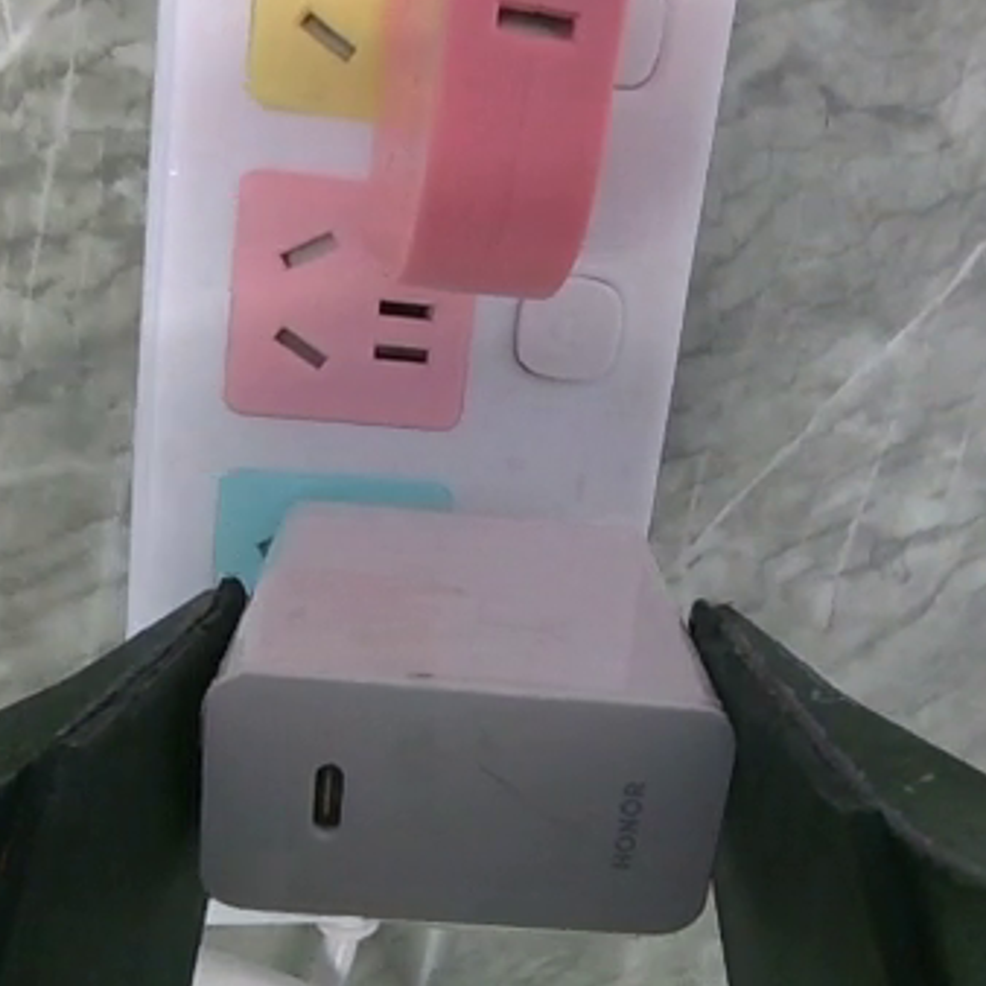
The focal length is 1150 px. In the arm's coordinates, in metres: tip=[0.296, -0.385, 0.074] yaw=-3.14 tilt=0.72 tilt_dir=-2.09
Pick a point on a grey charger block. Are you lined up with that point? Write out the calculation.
Grey charger block: at (465, 724)
Going straight down, the gripper lands at: (469, 621)
Error right in the image ≈ -0.013 m
Error up in the image ≈ 0.004 m
Image right, in the arm's axes = (cos(yaw), sin(yaw)) = (cos(-3.14), sin(-3.14)) = (-1.000, -0.002)
Image up, in the arm's axes = (-sin(yaw), cos(yaw)) = (0.002, -1.000)
Move = error right · image right + error up · image up = -0.013 · (-1.000, -0.002) + 0.004 · (0.002, -1.000) = (0.013, -0.004) m
Target = tip + move = (0.296, -0.385) + (0.013, -0.004) = (0.309, -0.389) m
Distance to move = √(0.013² + (-0.004)²) = 0.014 m
Lined up (within 0.02 m)? 0.014 < 0.02, so yes
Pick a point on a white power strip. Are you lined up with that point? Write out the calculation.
White power strip: at (541, 447)
Going straight down, the gripper lands at: (469, 621)
Error right in the image ≈ 0.022 m
Error up in the image ≈ 0.016 m
Image right, in the arm's axes = (cos(yaw), sin(yaw)) = (cos(-3.14), sin(-3.14)) = (-1.000, -0.002)
Image up, in the arm's axes = (-sin(yaw), cos(yaw)) = (0.002, -1.000)
Move = error right · image right + error up · image up = 0.022 · (-1.000, -0.002) + 0.016 · (0.002, -1.000) = (-0.022, -0.016) m
Target = tip + move = (0.296, -0.385) + (-0.022, -0.016) = (0.274, -0.401) m
Distance to move = √((-0.022)² + (-0.016)²) = 0.027 m
Lined up (within 0.02 m)? 0.027 ≥ 0.02, so no
